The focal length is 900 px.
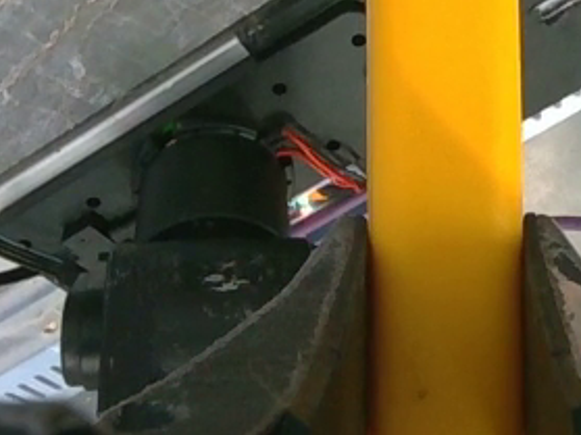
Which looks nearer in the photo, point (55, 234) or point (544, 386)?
point (544, 386)

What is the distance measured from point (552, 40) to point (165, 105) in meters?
0.169

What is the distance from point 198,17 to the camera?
36.8cm

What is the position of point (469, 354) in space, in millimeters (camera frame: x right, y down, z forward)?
(25, 19, 125)

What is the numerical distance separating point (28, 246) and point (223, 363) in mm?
362

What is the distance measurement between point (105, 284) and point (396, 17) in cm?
20.2

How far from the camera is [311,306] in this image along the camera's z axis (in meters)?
0.103

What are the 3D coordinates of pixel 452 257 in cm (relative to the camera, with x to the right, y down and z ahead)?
(2.3, 0.6, 12.5)

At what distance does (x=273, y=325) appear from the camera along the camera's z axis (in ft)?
0.327

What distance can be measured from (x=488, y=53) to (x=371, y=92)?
18 mm

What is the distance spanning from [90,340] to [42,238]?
14.3cm

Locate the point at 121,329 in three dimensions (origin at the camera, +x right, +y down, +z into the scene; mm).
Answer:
(-49, 33, 293)

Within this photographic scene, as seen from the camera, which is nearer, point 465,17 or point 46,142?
point 465,17

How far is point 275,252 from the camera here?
311mm

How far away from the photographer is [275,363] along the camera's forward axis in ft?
0.293

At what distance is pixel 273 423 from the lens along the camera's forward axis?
0.232 feet

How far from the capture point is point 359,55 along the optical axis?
0.378 meters

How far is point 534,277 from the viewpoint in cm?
11.2

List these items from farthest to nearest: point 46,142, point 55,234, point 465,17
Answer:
1. point 55,234
2. point 46,142
3. point 465,17

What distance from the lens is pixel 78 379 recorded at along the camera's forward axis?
315mm

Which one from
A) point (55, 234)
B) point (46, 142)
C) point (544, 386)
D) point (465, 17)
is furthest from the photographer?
point (55, 234)
